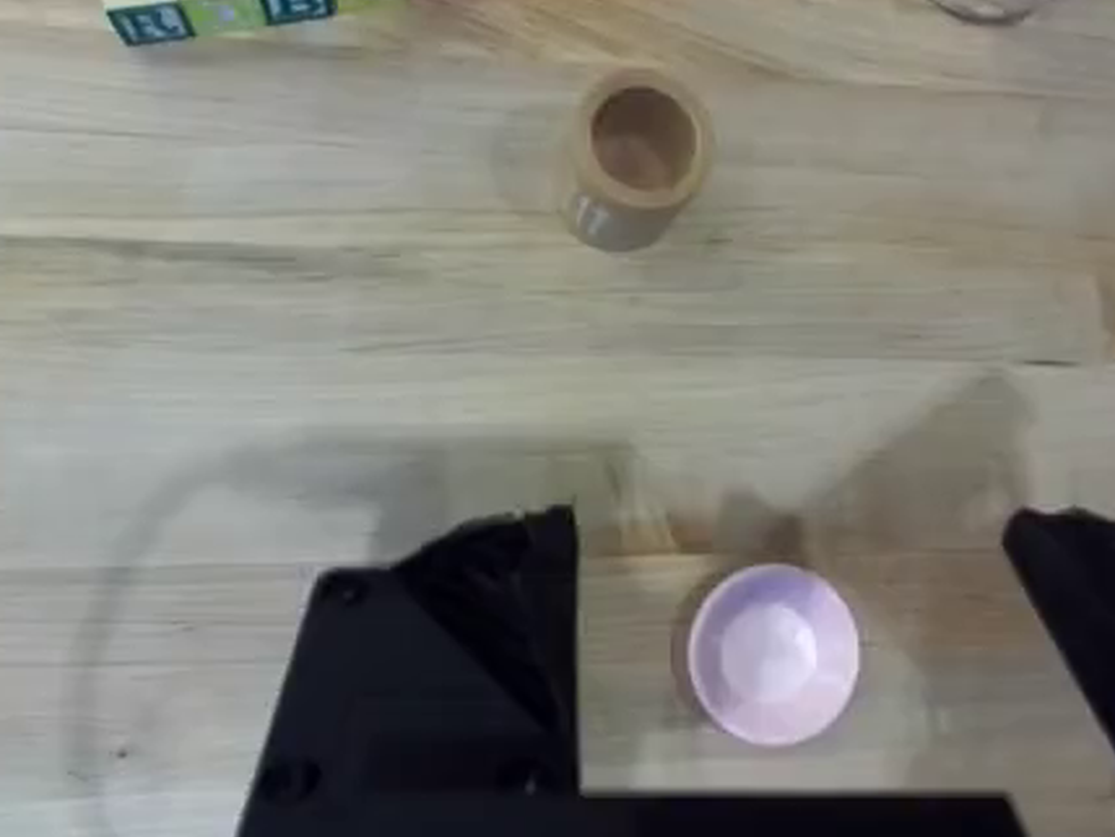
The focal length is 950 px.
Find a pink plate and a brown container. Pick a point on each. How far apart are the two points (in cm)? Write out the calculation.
Pink plate: pixel (775, 632), depth ≈ 42.9 cm
Brown container: pixel (643, 131), depth ≈ 40.9 cm
Offset in the image plane ≈ 22.9 cm
Depth offset = 42.9 - 40.9 = 2.0 cm
Distance = sqrt(offset in the image plane^2 + depth offset^2) = sqrt(22.9^2 + 2.0^2) = 23.0 cm
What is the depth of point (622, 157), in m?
0.42
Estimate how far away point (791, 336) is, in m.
0.45
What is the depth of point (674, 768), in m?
0.42
